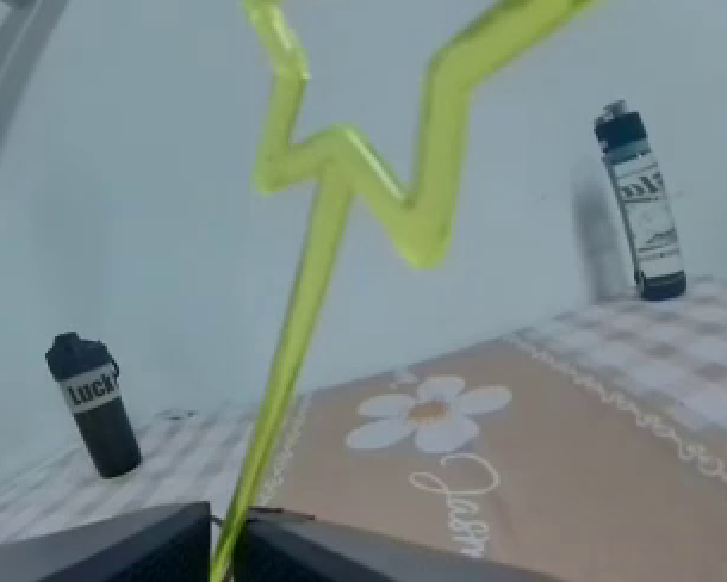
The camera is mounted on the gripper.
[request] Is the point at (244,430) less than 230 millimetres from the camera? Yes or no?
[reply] No
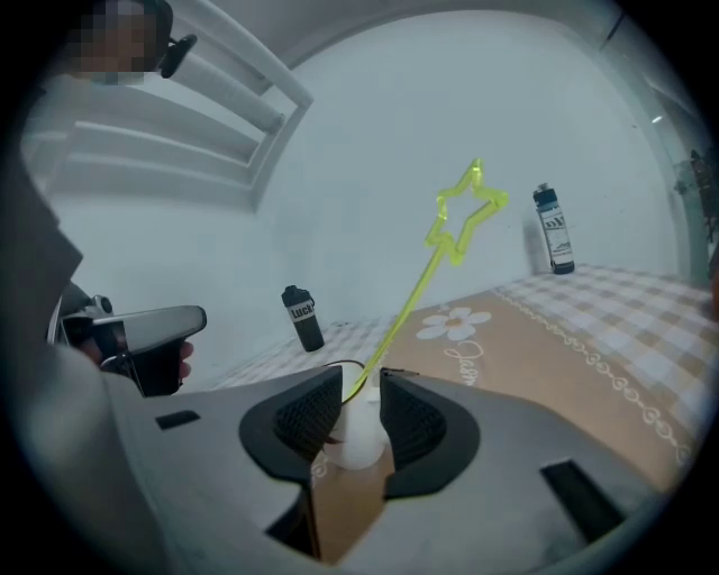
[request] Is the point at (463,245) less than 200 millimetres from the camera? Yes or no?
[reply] No
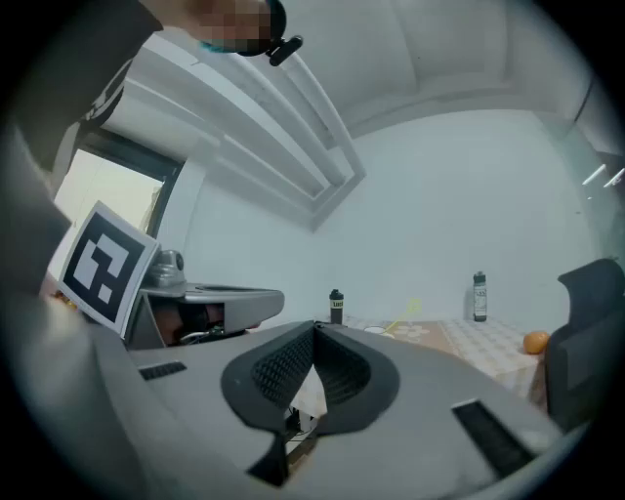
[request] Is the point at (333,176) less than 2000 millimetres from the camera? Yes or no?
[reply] Yes
